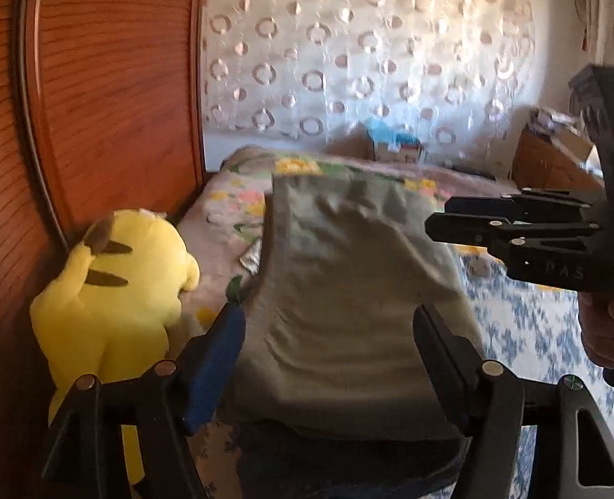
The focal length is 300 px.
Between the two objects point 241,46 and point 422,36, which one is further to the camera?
point 241,46

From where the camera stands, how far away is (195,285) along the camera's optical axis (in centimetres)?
57.9

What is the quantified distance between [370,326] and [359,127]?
1.85 metres

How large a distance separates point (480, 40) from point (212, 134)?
1.91 metres

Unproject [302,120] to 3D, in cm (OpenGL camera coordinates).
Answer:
(-3.5, 82.0, -179.4)

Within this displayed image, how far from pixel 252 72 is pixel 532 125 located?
1.94m

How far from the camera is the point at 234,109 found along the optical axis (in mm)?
1783

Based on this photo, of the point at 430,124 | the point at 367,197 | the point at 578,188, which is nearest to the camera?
the point at 367,197

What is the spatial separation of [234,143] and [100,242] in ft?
5.56

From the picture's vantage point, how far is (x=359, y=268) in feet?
0.58

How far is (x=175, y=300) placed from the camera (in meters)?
0.49

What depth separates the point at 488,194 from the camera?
1146 mm

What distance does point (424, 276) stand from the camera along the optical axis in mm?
163

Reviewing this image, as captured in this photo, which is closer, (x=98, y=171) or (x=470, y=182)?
(x=98, y=171)

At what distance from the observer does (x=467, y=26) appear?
126.1 cm

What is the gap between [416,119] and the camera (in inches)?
67.01

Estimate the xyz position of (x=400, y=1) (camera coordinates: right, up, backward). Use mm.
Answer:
(522, 1460, -1246)

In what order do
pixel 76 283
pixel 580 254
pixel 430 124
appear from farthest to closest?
pixel 430 124, pixel 76 283, pixel 580 254

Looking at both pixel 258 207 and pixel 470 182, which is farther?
pixel 470 182

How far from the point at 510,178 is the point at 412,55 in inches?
44.88

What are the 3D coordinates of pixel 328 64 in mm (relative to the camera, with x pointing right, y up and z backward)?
(114, 1110, -1555)

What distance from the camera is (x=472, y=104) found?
1557 millimetres

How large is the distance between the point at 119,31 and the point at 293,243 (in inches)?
26.22
